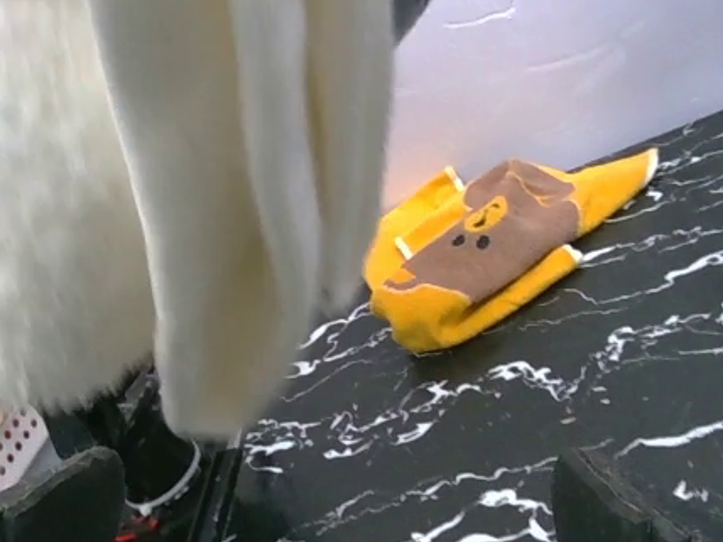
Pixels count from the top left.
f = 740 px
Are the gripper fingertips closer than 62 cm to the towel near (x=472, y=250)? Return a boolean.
true
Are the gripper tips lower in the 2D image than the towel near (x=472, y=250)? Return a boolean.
true
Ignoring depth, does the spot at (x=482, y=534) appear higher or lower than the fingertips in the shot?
lower
